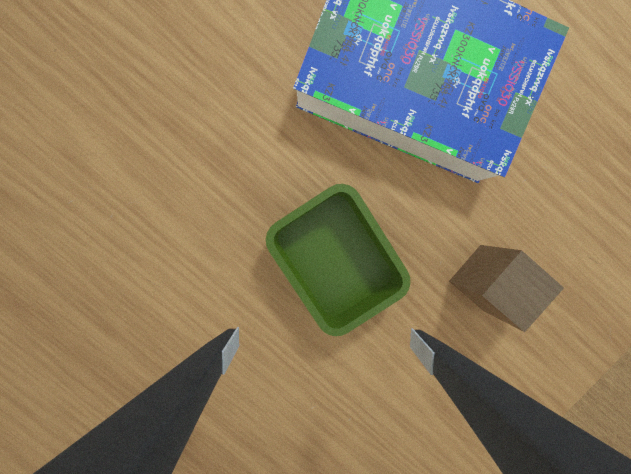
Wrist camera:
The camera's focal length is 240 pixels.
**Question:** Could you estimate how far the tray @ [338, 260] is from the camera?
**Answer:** approx. 22.3 centimetres

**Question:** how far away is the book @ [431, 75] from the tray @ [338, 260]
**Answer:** approx. 16.4 centimetres

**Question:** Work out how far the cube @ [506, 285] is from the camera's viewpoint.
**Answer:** approx. 18.4 centimetres

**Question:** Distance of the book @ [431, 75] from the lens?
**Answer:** approx. 18.7 centimetres

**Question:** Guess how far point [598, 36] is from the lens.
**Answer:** approx. 21.8 centimetres

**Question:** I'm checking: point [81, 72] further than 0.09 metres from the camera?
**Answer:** yes

